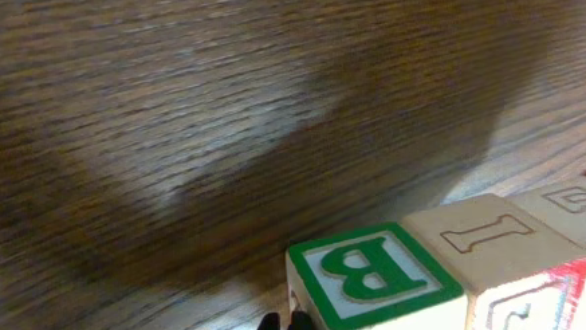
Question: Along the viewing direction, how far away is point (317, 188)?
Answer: About 4.1 inches.

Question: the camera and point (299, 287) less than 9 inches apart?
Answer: Yes

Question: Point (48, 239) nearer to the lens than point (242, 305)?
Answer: Yes

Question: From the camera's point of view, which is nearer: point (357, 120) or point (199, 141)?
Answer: Closer: point (199, 141)

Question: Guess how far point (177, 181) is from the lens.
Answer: Maybe 3.2 inches.

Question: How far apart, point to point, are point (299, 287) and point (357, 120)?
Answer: Estimated: 1.6 inches.

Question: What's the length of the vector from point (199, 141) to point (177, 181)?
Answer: That's roughly 0.3 inches.

